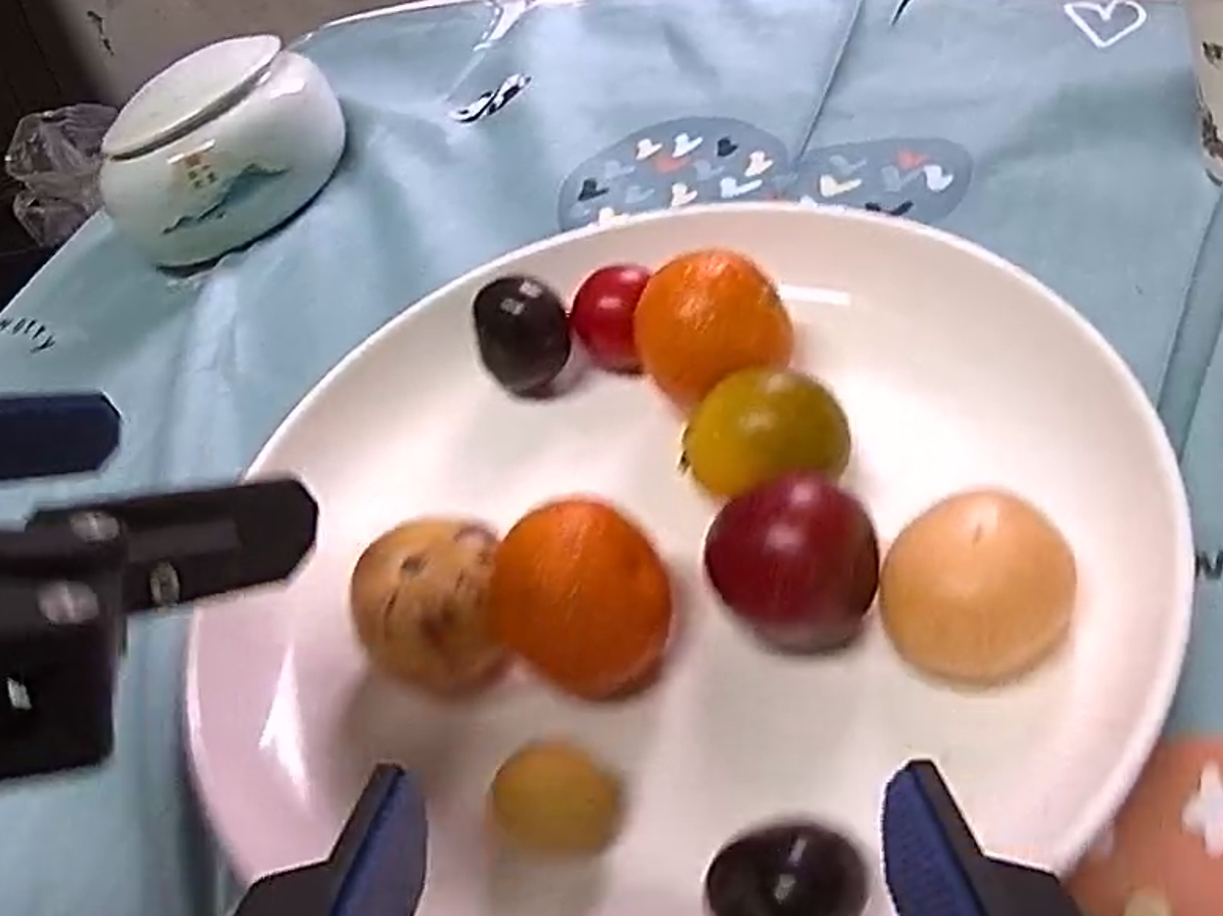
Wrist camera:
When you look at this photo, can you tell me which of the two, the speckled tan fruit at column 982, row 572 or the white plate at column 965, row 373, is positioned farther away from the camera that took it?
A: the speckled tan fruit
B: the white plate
B

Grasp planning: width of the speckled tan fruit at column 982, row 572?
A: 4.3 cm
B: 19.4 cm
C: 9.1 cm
A

